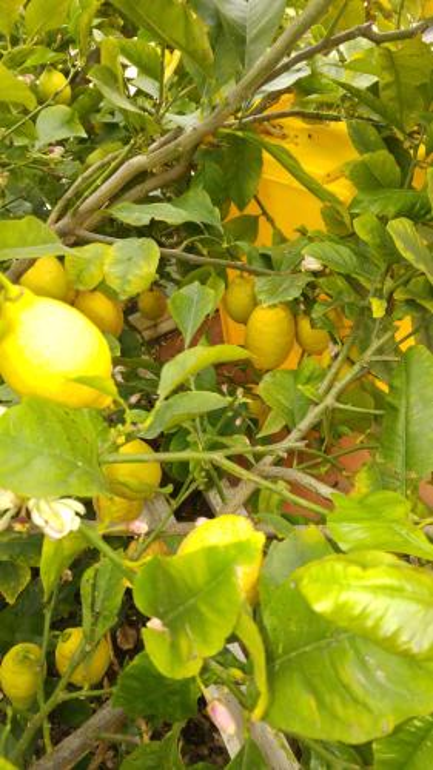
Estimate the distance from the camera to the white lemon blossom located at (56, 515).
86 centimetres
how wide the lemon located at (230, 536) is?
6 centimetres
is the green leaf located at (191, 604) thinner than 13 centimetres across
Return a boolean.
true
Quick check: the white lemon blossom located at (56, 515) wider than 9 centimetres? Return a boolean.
false
